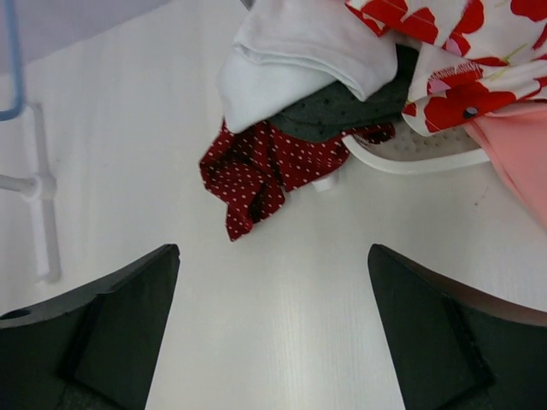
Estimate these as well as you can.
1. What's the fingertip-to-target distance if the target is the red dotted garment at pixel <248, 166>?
I'd put it at 26.8 cm.
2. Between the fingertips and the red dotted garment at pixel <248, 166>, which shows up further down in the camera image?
The fingertips are further down in the camera image.
